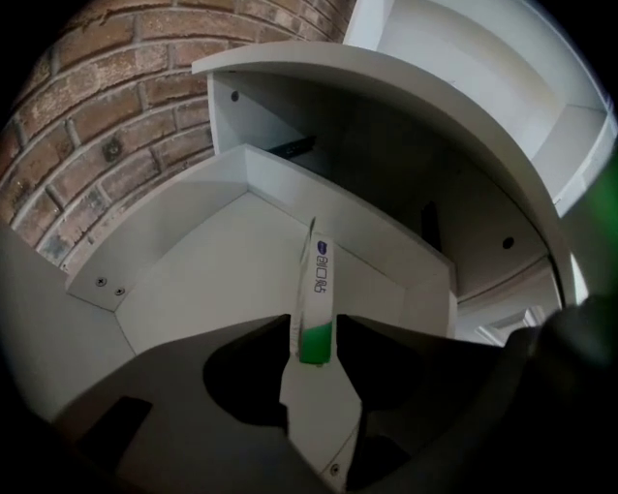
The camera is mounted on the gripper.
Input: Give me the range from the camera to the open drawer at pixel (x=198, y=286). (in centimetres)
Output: 13.8 centimetres.
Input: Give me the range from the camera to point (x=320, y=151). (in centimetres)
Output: 36.3 centimetres.
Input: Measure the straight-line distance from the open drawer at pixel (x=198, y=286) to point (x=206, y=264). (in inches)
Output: 1.1 inches.
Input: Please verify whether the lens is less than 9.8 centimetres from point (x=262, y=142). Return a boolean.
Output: False
